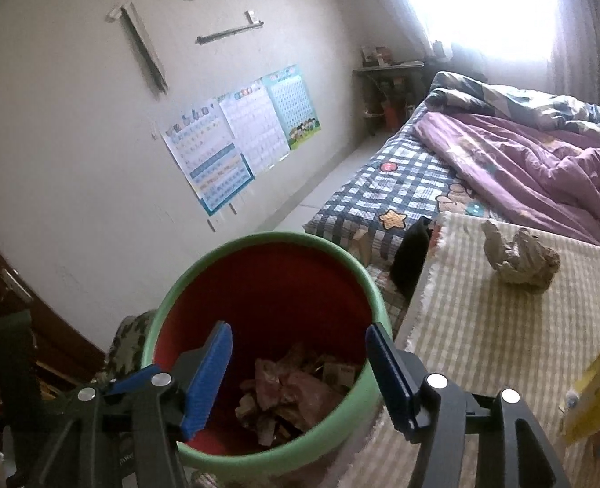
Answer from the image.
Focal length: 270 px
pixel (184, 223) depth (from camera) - 1.37 metres
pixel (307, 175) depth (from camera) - 2.02 metres
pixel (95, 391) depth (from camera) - 0.06 metres
